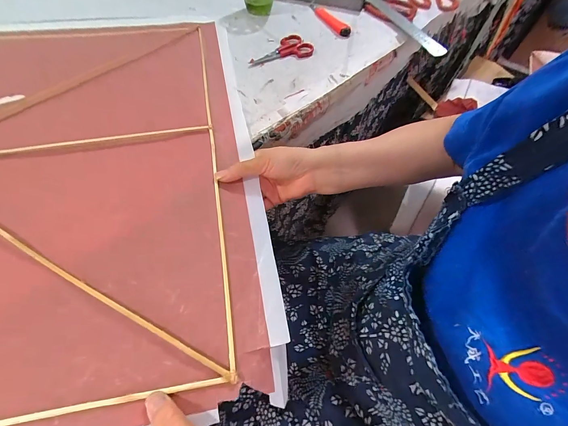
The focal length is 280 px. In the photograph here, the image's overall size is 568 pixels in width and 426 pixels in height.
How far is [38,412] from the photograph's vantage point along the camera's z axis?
220 millimetres

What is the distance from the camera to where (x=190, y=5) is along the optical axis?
76.3 centimetres

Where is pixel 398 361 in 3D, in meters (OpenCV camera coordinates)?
(0.134, 0.174, 0.333)

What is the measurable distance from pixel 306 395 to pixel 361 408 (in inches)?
3.44

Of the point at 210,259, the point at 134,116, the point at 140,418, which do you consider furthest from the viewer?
the point at 134,116

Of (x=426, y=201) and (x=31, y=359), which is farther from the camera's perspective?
(x=426, y=201)

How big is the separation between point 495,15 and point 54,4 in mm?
1474

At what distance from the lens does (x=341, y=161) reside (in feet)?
1.128

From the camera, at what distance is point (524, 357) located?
201 mm

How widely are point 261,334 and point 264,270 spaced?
0.062 meters

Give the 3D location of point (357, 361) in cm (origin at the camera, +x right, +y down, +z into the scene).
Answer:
(10.1, 20.4, 39.1)

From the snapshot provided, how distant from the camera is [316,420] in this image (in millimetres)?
404

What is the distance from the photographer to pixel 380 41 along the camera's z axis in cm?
57.4

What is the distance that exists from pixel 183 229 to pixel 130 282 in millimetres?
72

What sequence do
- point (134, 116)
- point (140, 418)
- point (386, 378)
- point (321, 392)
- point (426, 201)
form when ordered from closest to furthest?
point (140, 418), point (386, 378), point (321, 392), point (134, 116), point (426, 201)

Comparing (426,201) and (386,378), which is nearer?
(386,378)

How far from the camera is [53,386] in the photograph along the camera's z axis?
9.05 inches

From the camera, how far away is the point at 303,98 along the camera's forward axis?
0.449m

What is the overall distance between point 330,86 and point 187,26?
0.305 meters

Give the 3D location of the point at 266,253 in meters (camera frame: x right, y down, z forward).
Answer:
(-0.019, 0.043, 0.304)

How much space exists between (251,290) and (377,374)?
0.208 metres

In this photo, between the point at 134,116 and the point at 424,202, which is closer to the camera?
the point at 134,116

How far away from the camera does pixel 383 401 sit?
13.94 inches
